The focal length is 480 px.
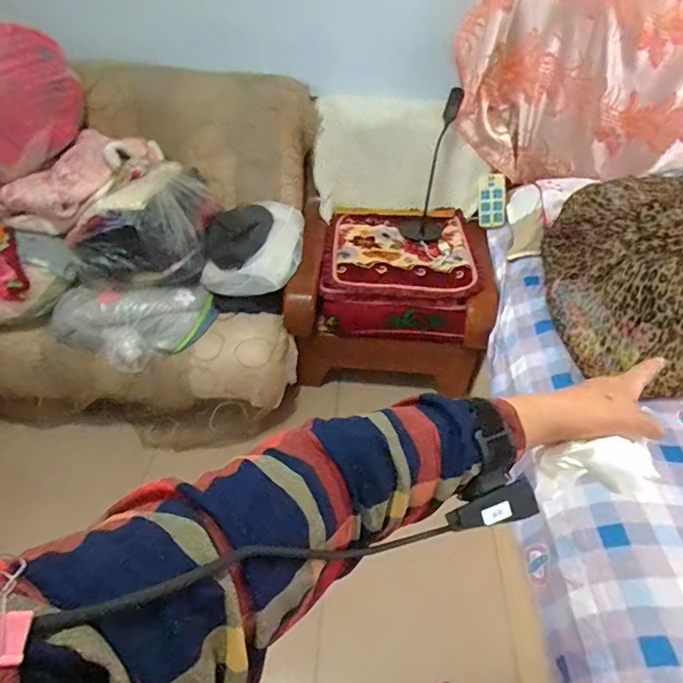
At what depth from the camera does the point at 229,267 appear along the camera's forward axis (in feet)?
5.17

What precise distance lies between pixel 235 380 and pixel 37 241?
66.0 cm

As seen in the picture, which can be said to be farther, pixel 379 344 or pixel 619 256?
pixel 379 344

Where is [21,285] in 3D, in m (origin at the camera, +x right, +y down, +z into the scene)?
(-0.890, -0.156, 1.346)

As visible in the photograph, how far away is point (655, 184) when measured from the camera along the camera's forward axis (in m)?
1.28

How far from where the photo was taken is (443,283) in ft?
5.08

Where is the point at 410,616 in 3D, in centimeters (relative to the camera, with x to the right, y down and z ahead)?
(17.8, 71.5, 125.8)

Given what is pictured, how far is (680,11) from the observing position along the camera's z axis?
54.87 inches

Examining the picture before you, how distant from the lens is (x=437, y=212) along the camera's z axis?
5.778ft

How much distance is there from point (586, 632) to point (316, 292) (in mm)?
1075

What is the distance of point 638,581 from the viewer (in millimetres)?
888

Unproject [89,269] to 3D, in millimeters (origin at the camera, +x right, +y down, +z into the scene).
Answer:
(-700, -201, 1346)

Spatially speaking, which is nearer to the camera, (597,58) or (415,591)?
(415,591)

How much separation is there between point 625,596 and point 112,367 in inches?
51.75

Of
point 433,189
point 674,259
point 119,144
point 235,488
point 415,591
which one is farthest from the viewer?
point 433,189

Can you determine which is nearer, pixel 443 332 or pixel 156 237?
pixel 156 237

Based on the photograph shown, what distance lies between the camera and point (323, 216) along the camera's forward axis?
5.956ft

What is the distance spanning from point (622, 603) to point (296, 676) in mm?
764

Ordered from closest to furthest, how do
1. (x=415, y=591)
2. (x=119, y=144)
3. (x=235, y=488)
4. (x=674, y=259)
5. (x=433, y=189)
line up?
(x=235, y=488) < (x=674, y=259) < (x=415, y=591) < (x=119, y=144) < (x=433, y=189)

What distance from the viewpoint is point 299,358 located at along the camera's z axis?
5.230ft

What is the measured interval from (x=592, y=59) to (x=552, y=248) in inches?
23.85

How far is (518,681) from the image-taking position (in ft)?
3.81

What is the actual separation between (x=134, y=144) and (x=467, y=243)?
1.17 m
